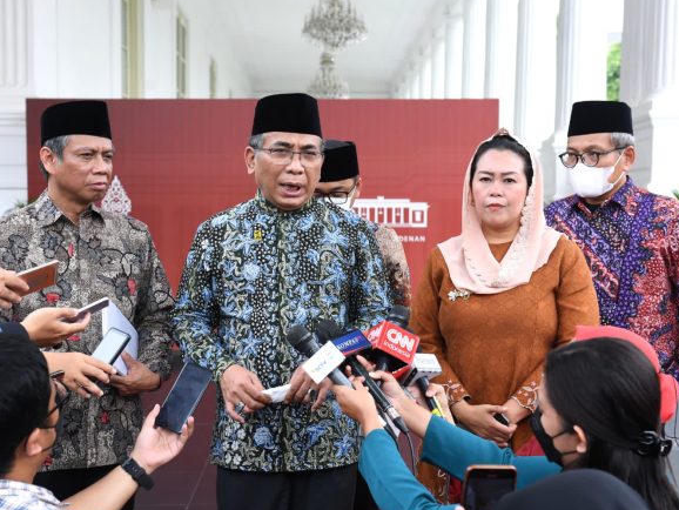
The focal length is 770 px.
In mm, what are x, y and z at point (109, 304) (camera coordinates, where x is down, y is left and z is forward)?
(114, 522, 1749)

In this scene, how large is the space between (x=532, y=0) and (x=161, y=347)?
8.56 meters

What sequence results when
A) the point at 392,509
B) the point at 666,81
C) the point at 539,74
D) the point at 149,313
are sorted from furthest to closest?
the point at 539,74
the point at 666,81
the point at 149,313
the point at 392,509

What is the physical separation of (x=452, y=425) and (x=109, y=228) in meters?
1.05

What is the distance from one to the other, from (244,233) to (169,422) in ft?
1.81

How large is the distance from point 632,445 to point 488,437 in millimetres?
784

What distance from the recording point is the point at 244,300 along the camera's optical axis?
1829 mm

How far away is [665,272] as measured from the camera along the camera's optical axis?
218 cm

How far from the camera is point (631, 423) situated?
112 centimetres

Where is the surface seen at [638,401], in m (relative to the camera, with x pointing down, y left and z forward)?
(0.21, -0.44, 1.12)

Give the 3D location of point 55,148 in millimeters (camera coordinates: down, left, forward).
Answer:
(-277, 741, 2015)

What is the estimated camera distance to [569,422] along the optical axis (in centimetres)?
116

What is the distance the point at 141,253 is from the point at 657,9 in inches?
186

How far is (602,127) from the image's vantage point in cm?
232

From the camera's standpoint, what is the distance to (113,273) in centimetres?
200

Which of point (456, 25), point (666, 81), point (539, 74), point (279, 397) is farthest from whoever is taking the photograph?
point (456, 25)

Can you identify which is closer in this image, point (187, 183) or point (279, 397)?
point (279, 397)

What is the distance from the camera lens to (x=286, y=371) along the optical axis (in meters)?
1.81

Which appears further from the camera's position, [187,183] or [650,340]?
[187,183]

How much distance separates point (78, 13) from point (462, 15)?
360 inches

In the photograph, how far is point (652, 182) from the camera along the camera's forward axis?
5.41m

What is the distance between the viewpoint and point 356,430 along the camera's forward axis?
6.19 feet

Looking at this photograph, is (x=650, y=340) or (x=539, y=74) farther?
(x=539, y=74)
